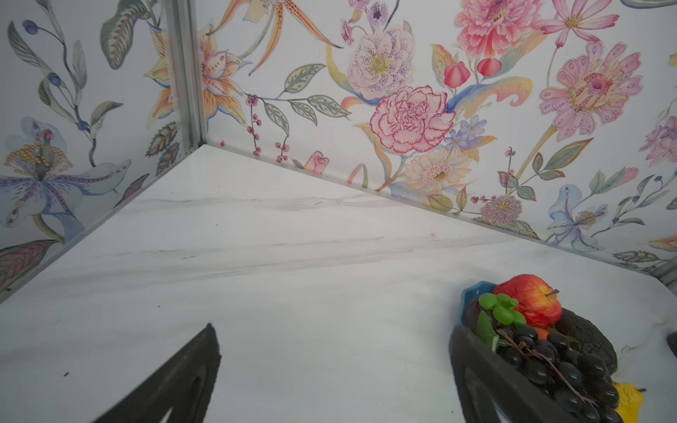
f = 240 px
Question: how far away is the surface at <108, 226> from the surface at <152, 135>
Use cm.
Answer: Around 19.4 centimetres, point to point.

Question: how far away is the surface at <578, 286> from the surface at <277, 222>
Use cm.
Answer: Around 59.2 centimetres, point to point.

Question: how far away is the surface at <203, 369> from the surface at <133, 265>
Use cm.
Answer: Around 27.6 centimetres, point to point.

